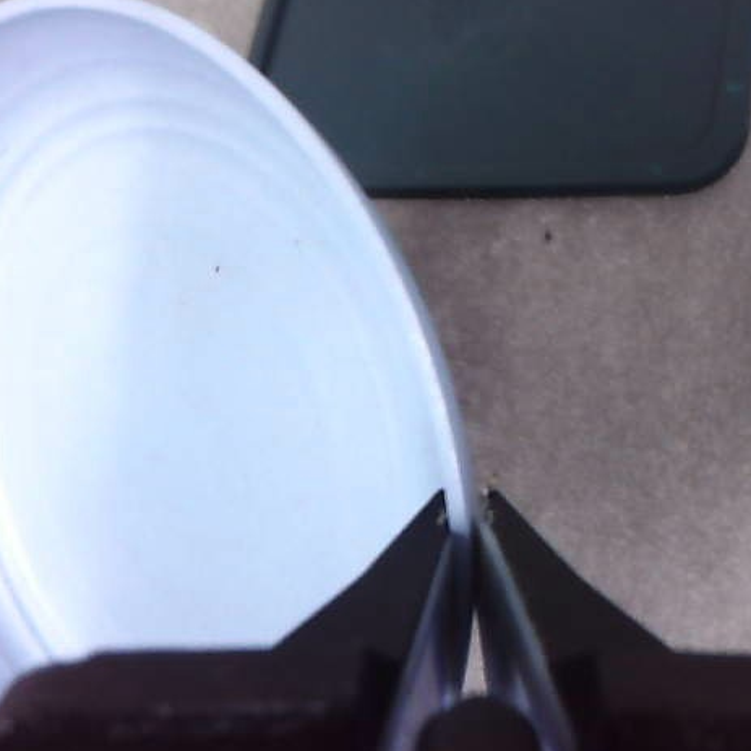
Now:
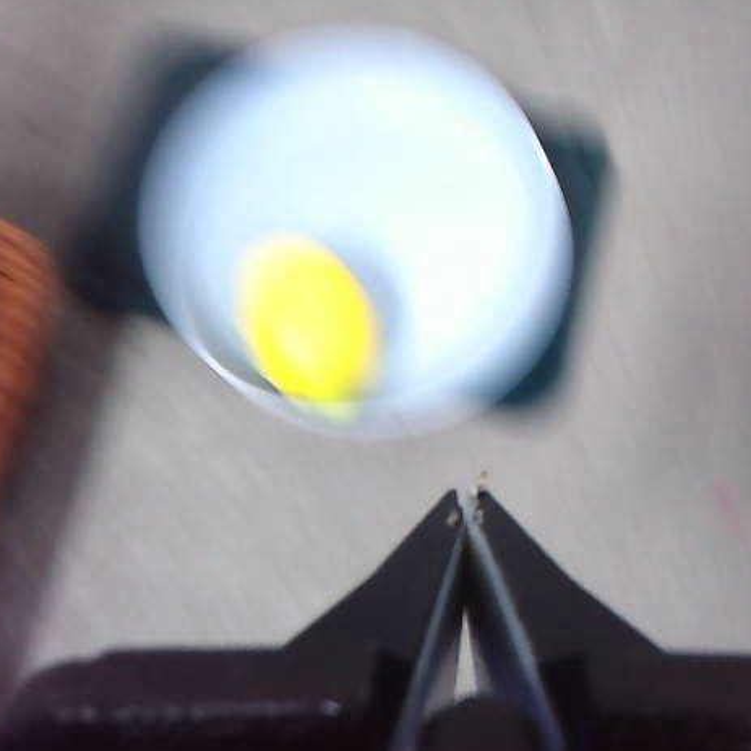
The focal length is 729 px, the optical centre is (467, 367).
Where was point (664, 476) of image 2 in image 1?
out of view
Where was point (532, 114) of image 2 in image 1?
out of view
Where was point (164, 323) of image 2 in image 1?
hidden
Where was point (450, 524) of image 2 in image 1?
on the gripper
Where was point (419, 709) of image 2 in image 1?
on the gripper
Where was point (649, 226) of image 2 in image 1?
out of view
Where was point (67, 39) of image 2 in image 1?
out of view
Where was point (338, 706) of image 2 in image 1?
on the gripper
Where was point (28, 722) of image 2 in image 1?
on the gripper
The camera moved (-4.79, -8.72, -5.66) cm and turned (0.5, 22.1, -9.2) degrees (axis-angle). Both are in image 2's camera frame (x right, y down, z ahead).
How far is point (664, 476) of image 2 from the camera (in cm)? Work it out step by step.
Match in image 1: out of view, so can't triangulate
Estimated depth ≈ 35.4 cm
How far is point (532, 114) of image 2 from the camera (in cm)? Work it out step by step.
Match in image 1: out of view, so can't triangulate
Estimated depth ≈ 41.3 cm
